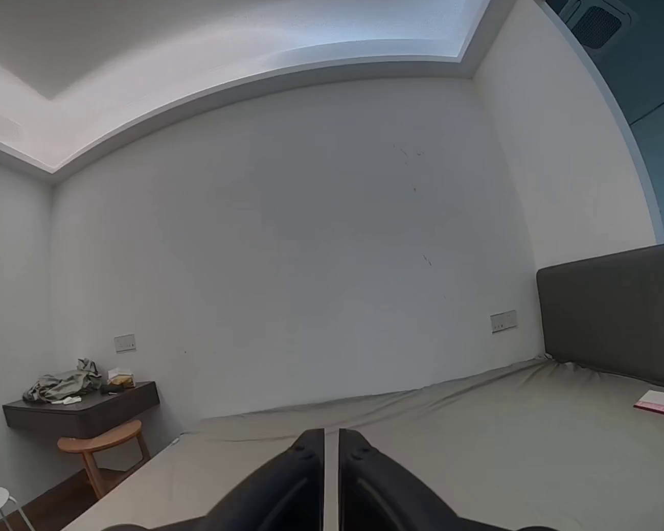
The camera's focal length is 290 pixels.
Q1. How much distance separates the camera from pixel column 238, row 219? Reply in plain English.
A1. It's 1.51 m away.

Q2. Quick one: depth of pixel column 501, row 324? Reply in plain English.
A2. I'd say 1.40 m.

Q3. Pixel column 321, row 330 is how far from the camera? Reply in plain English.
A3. I'd say 1.41 m.

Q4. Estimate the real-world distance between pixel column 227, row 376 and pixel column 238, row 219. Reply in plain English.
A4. The distance is about 0.84 m.

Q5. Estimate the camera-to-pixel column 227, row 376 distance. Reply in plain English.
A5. I'd estimate 1.39 m.

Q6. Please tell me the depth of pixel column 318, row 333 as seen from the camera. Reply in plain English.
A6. I'd say 1.41 m.

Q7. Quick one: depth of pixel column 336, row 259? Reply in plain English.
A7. Looks like 1.46 m.

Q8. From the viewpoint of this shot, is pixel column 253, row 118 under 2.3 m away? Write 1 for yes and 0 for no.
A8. 1

